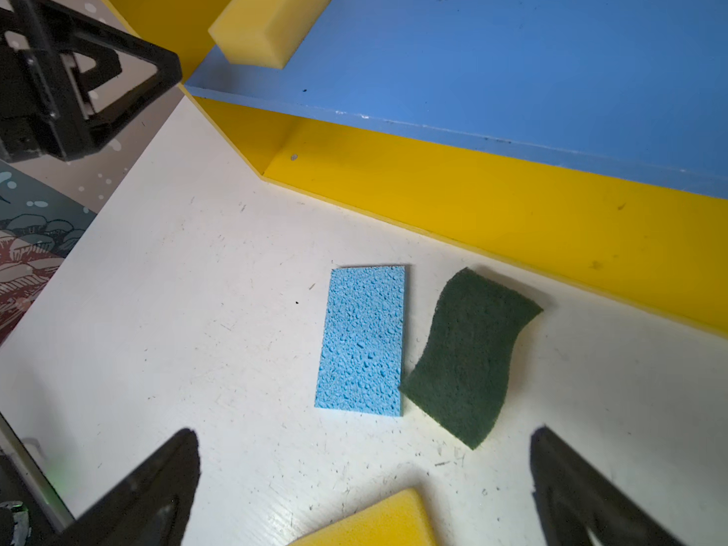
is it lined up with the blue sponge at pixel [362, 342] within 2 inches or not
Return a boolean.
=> False
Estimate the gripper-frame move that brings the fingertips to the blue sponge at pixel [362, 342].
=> 0.1 inches to the left, 4.2 inches down, 6.6 inches forward
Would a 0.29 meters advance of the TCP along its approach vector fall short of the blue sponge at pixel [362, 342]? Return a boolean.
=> False
